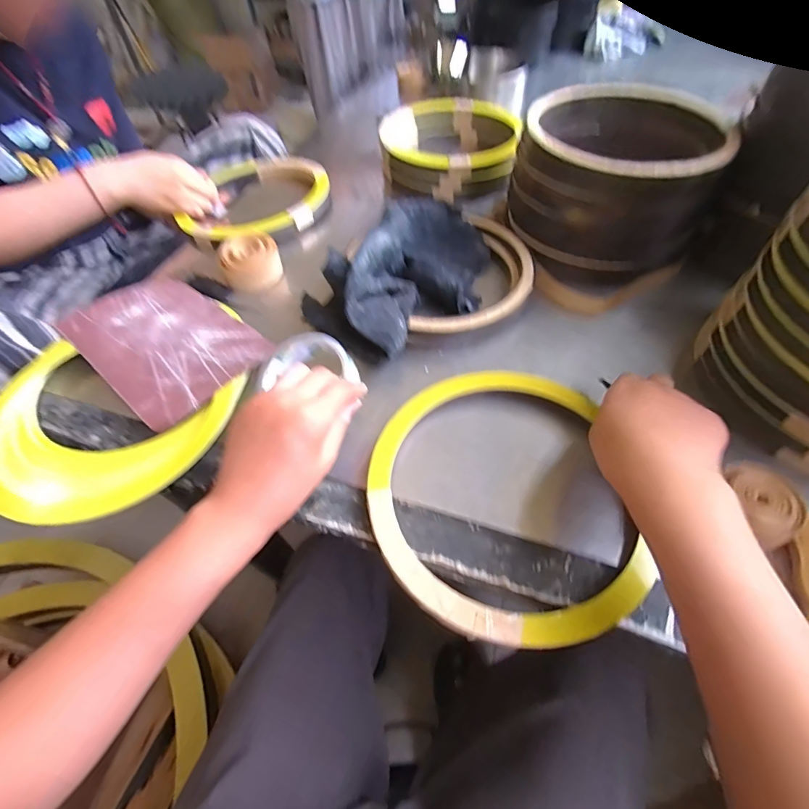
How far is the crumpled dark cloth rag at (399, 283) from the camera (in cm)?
47.5
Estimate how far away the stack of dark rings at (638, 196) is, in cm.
51.1
